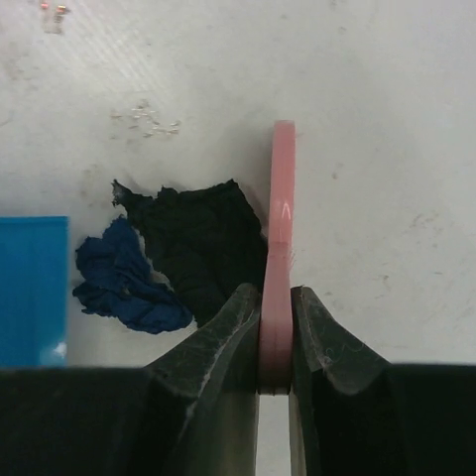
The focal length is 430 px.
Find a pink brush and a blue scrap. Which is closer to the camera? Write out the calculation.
Pink brush: pixel (275, 319), depth ≈ 11.2 cm
Blue scrap: pixel (117, 293), depth ≈ 25.9 cm
Depths: 11.2 < 25.9
Closer to the camera: pink brush
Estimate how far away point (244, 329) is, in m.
0.097
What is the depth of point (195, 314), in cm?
26.9
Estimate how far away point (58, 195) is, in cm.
24.3
